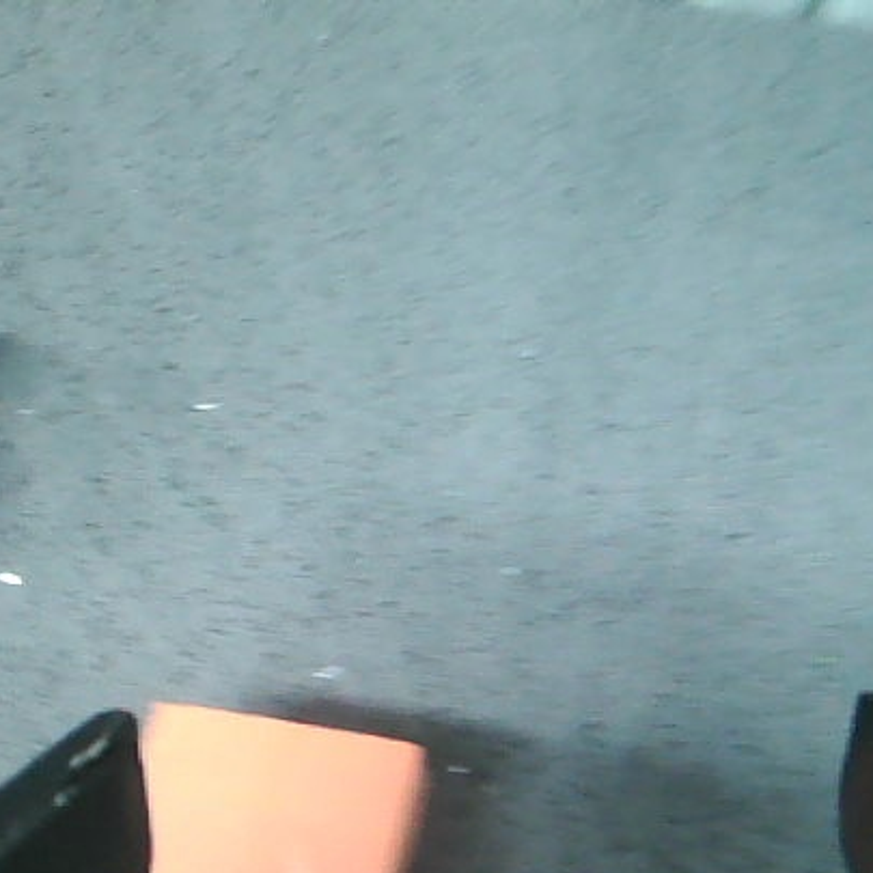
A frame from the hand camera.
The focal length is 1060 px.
<question>Find how much the orange block is above or below the end effector axis, per the wrist camera. Measure in centimetres.</question>
<answer>down: 7.2</answer>
<question>fingertips to the orange block, forward component along the approach axis only (centimetres)? Number only.</question>
<answer>8.7</answer>
<question>Would the gripper have to move left or right to meet the orange block?</question>
<answer>left</answer>
